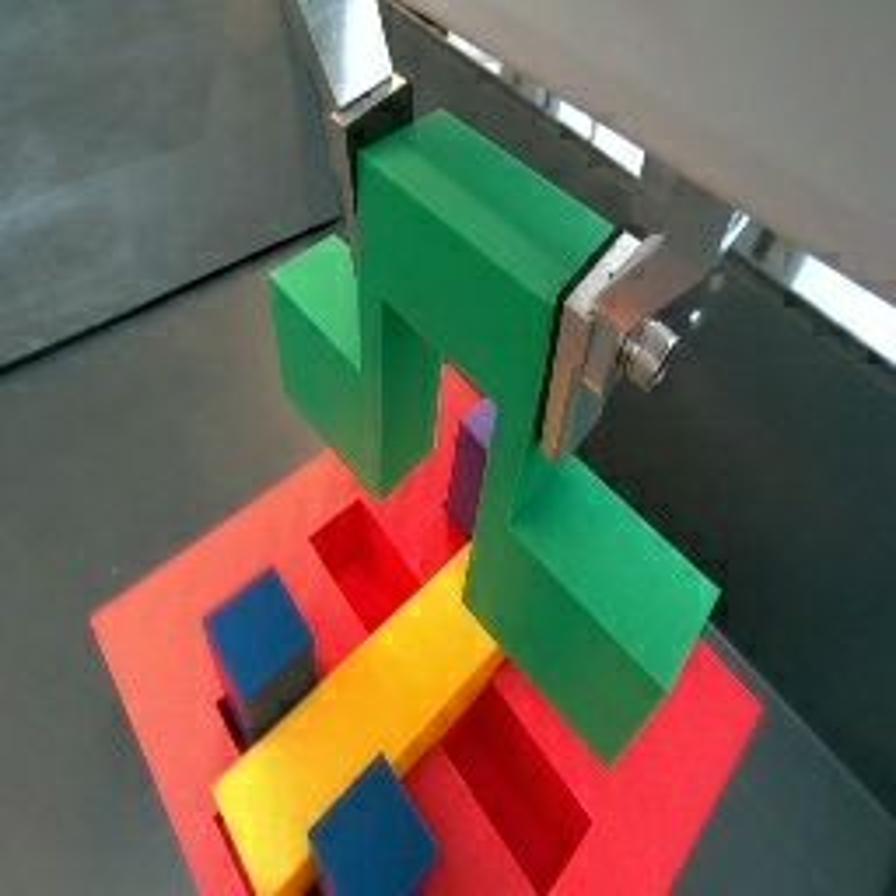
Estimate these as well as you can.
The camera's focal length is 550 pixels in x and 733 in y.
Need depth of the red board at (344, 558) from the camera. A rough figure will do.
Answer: 320mm
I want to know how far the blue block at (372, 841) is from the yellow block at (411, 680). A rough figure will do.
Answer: 60mm
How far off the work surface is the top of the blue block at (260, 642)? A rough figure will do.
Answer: 108mm
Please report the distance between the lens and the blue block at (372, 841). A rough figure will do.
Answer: 168mm
